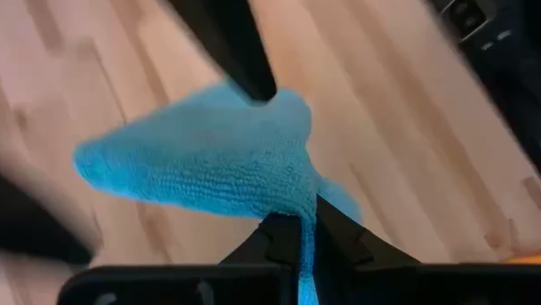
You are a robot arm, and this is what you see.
### Tell me the distance between the camera and the blue towel at <300, 205>. Reply in plain English.
That's 0.090 metres.

### I'd like the distance from the camera to the spot at <337, 163>. Reply in plain English.
Roughly 0.282 metres from the viewpoint.

### please estimate depth for the spot at <20, 88>
Reply in plain English.
Roughly 0.267 metres.

### How much distance separates the camera from the spot at <501, 244>? Reply in plain English.
Roughly 0.282 metres from the viewpoint.

### Camera-to-spot at <24, 77> range? Reply in plain English.
The camera is 0.270 metres from the spot at <24, 77>.

### What's the depth to the spot at <533, 252>? Reply in plain English.
Estimated at 0.283 metres.

### How far off is the spot at <396, 160> from whoever took this picture? Reply in plain English.
It's 0.289 metres away.

### What's the depth to the spot at <67, 58>? Reply in plain English.
I'd estimate 0.279 metres.

